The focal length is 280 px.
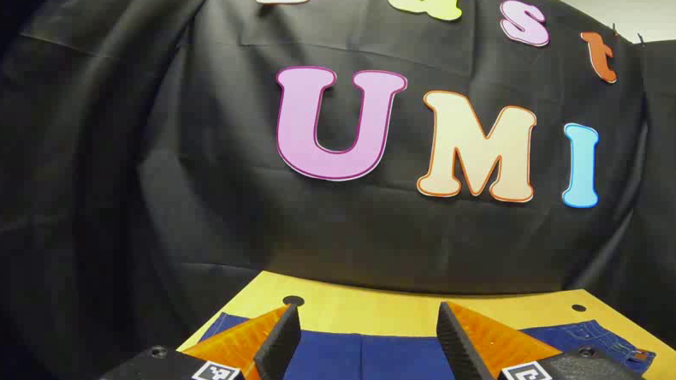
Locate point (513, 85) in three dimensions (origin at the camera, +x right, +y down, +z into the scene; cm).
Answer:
(50.6, -35.9, 63.0)

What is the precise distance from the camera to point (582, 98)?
1.842 feet

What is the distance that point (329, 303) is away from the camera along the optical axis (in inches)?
25.37

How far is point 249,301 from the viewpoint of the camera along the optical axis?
597mm

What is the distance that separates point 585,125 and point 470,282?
0.676m

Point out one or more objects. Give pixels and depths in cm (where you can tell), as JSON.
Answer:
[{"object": "black cloth wall", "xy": [168, 162], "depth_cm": 81.1}, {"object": "worktop", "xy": [373, 303], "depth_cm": 65.4}, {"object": "waist", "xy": [617, 350]}]

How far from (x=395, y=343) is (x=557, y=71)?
3.202 feet

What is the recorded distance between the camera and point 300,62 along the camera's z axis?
719mm

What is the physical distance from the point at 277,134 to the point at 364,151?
0.252m

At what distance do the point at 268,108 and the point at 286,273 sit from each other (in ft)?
1.827

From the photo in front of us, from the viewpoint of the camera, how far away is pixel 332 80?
2.361 feet

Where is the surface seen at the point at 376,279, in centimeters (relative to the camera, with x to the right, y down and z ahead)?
(10.7, 29.9, 76.0)

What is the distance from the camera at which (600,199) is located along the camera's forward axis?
0.558 metres

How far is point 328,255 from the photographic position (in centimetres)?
77.7

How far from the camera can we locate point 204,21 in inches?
28.12

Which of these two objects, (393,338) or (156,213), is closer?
(393,338)
